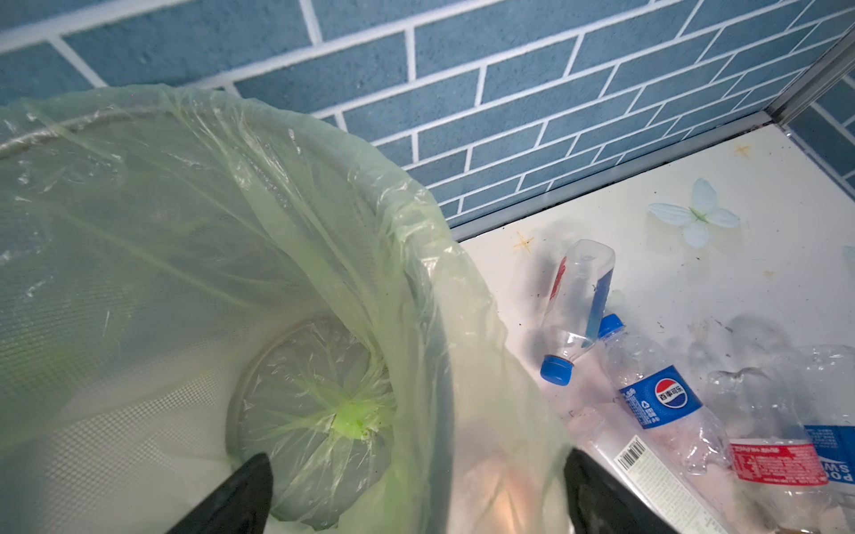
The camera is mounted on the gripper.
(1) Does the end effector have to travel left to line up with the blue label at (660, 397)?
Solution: no
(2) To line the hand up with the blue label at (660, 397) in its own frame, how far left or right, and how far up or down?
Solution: right 24.8 centimeters, then down 13.5 centimeters
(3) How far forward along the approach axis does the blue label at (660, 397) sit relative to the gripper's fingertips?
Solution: about 16.0 centimeters
